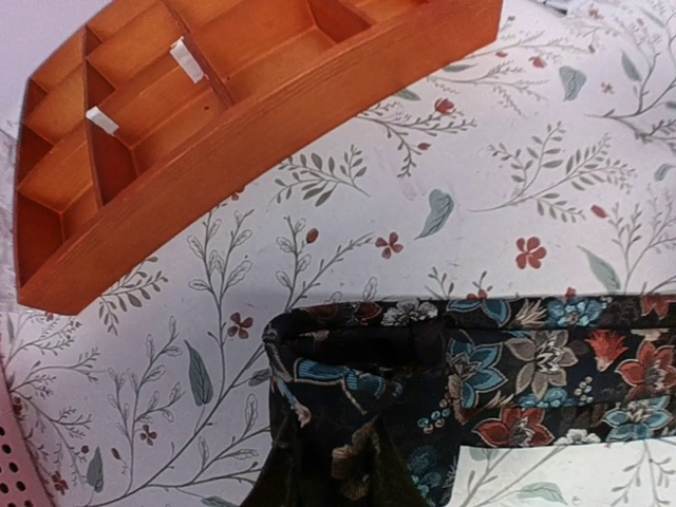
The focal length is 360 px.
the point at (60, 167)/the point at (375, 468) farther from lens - The point at (60, 167).
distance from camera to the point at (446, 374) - 13.2 centimeters.
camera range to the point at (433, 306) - 15.2 centimeters.
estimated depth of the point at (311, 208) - 18.4 centimeters.
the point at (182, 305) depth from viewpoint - 18.4 centimeters.
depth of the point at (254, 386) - 16.3 centimeters.
